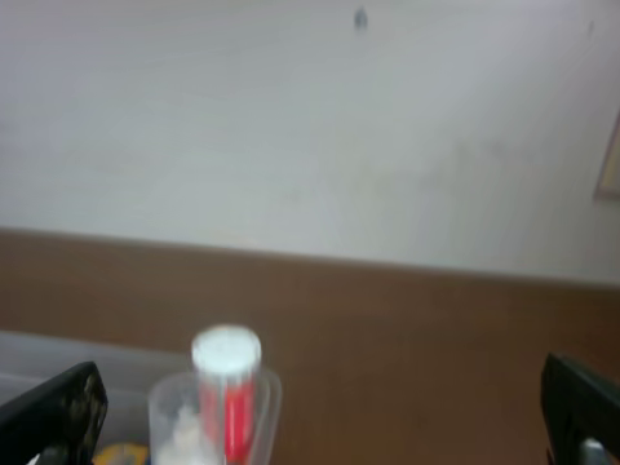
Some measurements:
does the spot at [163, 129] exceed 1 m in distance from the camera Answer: nope
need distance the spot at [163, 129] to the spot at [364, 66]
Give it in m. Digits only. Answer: 0.302
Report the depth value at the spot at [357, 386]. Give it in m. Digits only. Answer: 0.386
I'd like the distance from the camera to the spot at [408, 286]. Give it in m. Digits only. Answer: 0.576
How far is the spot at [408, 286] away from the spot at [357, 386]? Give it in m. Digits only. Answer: 0.222
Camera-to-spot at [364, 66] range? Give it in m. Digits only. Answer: 0.555
